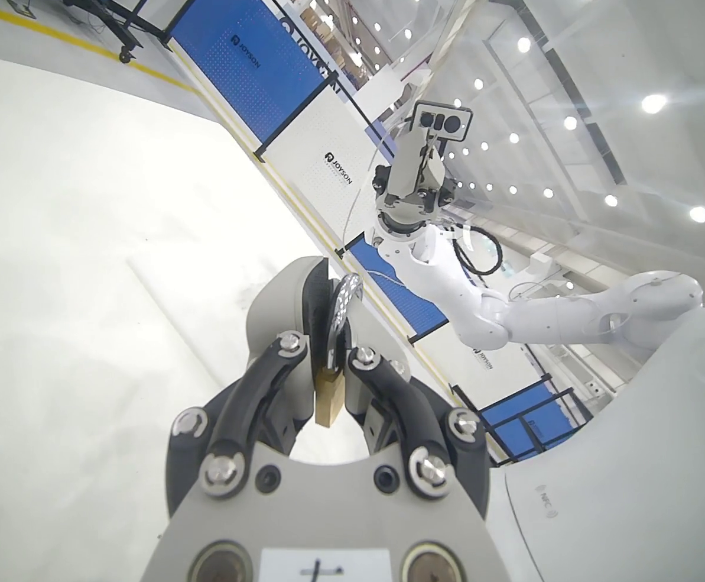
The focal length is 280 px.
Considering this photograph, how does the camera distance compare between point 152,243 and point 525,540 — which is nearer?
point 152,243

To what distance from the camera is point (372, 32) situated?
503.2 cm

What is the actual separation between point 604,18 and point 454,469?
467.9cm

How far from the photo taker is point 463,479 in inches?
2.56

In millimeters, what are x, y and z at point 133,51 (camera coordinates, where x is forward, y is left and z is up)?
(1866, 1679, 1839)

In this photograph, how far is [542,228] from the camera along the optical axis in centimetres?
564.6

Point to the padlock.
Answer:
[328,403]

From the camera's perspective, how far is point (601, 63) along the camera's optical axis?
3.02m

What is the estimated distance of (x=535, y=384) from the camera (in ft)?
11.97

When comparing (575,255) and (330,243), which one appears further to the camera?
(575,255)

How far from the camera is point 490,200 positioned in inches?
240.67

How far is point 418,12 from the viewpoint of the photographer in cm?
412.8

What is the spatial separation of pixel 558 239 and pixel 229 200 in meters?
6.48

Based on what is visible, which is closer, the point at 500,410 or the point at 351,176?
the point at 351,176

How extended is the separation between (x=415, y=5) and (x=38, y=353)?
19.792ft

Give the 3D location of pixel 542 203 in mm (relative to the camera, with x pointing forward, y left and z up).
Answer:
(5555, -3690, 1692)

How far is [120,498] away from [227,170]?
0.52m

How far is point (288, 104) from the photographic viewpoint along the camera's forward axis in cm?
267.6
